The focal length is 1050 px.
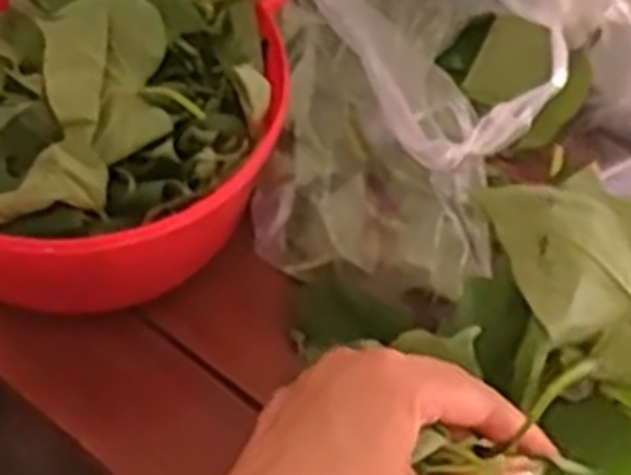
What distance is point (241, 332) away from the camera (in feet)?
1.76

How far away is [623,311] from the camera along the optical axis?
20.55 inches

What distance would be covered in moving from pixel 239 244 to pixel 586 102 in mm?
208

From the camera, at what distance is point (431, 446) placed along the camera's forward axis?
396mm

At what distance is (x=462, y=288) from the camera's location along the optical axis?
0.52 meters

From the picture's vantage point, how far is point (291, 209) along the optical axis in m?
0.56

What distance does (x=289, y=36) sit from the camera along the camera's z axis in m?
0.57

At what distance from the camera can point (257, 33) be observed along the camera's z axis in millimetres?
526

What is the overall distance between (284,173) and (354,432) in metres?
0.20

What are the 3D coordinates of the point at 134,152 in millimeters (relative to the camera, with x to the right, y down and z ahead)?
(-85, -40, 491)

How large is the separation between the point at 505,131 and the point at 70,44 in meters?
0.21

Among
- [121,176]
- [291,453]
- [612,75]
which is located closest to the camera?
[291,453]

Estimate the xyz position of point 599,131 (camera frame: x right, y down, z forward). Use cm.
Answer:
(15.3, -5.9, 60.4)

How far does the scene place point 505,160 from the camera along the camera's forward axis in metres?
0.62

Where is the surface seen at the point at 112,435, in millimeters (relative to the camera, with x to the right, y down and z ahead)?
(-102, 99, 531)

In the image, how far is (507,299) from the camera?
20.84 inches

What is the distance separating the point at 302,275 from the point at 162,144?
0.350 feet

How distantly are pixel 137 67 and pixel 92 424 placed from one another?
7.12 inches

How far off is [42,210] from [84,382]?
0.343 ft

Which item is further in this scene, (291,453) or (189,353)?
(189,353)

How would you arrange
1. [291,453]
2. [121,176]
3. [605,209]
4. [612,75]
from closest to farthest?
1. [291,453]
2. [121,176]
3. [605,209]
4. [612,75]

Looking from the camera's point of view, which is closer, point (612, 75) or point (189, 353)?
point (189, 353)

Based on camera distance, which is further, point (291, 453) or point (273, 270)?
point (273, 270)
